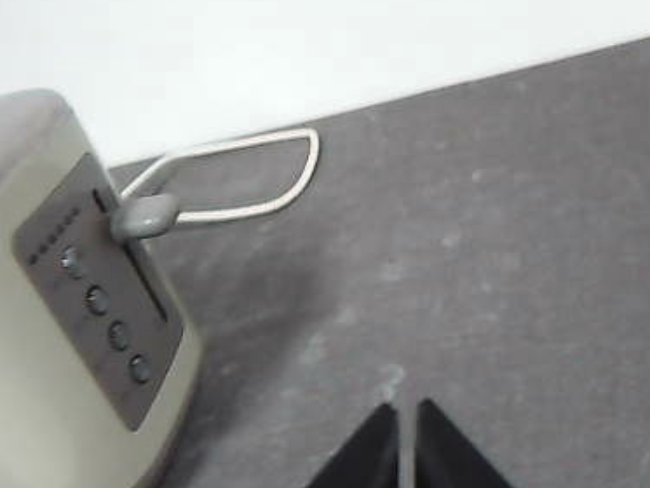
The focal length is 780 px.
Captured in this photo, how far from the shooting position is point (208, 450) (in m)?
0.41

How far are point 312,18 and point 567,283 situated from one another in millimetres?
393

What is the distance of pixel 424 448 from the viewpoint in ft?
0.34

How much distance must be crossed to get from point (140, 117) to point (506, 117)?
1.202 feet

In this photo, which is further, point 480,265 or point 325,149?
point 325,149

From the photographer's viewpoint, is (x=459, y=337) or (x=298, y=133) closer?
(x=459, y=337)

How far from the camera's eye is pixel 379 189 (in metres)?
0.61

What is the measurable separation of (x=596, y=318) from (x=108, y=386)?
0.24 m

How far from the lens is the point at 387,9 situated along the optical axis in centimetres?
69.9

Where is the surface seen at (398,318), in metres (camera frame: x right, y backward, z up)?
(0.043, -0.456, -0.043)

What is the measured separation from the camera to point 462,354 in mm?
409

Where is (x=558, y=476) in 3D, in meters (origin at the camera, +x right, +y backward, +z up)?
(0.097, -0.322, -0.097)

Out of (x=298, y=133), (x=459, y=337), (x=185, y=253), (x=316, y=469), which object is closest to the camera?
(x=316, y=469)

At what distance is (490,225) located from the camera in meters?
0.51

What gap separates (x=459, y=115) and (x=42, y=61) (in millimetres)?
401

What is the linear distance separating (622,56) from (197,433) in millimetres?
481

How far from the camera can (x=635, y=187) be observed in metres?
0.49

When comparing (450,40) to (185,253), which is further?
(450,40)

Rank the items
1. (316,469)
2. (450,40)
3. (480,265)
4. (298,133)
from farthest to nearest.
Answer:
1. (298,133)
2. (450,40)
3. (480,265)
4. (316,469)

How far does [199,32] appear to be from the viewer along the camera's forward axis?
737 mm

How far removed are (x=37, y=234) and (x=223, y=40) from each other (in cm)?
44.1

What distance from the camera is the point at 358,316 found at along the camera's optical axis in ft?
1.55

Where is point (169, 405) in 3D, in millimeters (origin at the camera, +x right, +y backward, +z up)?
(-76, -402, -80)
